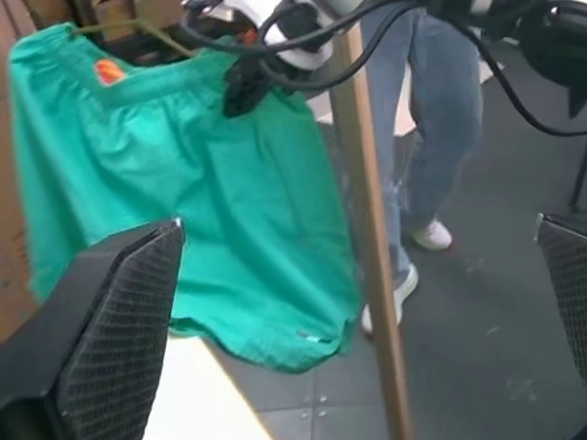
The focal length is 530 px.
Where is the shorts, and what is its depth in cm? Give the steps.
Position in the image: (199, 212)
Opposite edges: (16, 166), (350, 230)
Size in pixels = √((350 − 16)² + (230 − 166)²) = 340 px
True size ≈ 28.9 cm
Depth = focal length × true size ÷ size in pixels = 530 × 28.9 ÷ 340 = 45.0 cm
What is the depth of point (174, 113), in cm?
44.6
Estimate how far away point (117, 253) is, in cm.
7.9
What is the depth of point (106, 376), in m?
0.07
